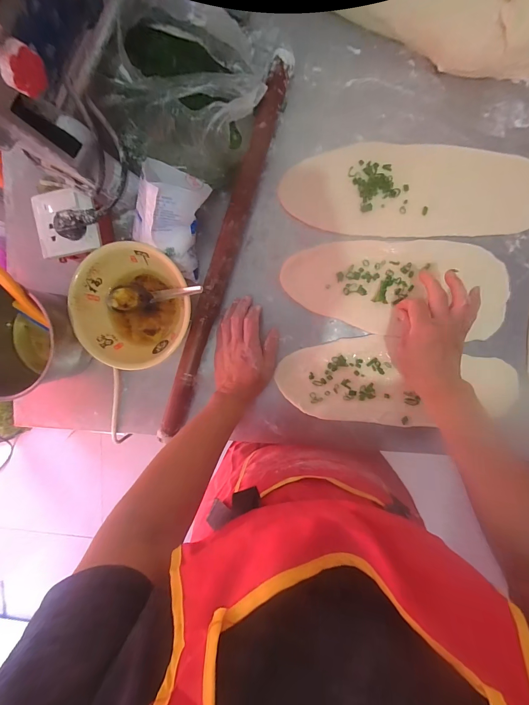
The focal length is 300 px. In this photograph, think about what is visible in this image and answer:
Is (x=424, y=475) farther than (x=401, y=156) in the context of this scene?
Yes

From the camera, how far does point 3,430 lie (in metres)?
1.14

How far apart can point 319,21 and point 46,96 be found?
36.9 centimetres

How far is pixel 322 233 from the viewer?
1.414 ft

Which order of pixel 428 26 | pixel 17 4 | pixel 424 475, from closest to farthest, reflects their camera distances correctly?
pixel 17 4, pixel 428 26, pixel 424 475

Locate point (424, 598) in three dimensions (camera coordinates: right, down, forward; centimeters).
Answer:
(9.6, 14.7, 18.2)

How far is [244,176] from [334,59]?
0.21 m

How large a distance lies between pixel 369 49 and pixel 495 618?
2.021 feet

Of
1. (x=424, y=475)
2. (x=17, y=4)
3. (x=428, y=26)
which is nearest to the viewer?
(x=17, y=4)

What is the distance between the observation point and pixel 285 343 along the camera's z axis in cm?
46.3

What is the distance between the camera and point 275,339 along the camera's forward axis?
1.458 ft

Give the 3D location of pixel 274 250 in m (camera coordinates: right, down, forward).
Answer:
(0.015, -0.148, 0.445)

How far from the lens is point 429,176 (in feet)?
1.34

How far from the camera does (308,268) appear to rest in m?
0.44

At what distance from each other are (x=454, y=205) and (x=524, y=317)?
18.6 cm

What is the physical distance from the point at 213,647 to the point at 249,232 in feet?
1.44

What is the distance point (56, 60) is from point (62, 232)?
0.18 meters

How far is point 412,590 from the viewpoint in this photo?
0.19 m

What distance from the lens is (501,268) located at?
424mm

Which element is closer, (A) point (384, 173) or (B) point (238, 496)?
(B) point (238, 496)

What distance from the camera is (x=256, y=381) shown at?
1.415 ft

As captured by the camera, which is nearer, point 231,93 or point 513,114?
point 231,93

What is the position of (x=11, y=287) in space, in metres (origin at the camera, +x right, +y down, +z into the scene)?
(-0.304, -0.078, 0.366)
